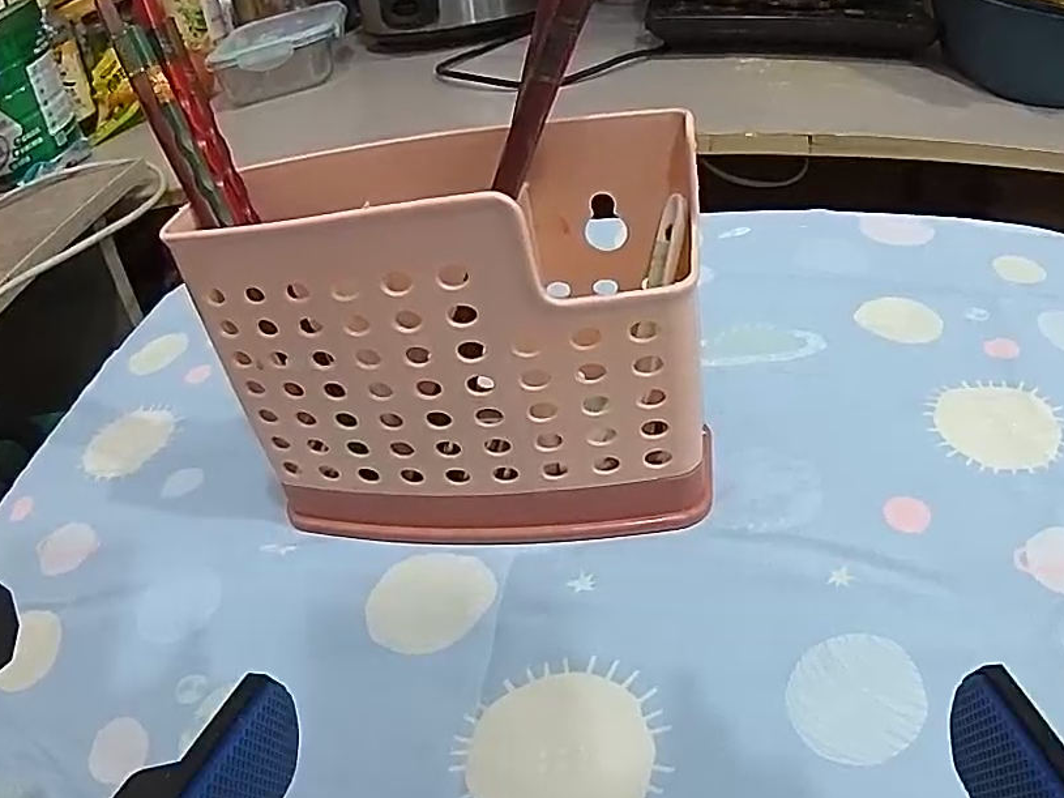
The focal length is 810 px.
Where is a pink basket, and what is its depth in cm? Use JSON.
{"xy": [435, 354], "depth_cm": 26.2}
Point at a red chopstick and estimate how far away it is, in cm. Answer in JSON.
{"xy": [551, 47], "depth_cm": 19.1}
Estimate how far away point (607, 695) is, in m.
0.26
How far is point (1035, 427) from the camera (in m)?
0.34
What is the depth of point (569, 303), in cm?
24.8
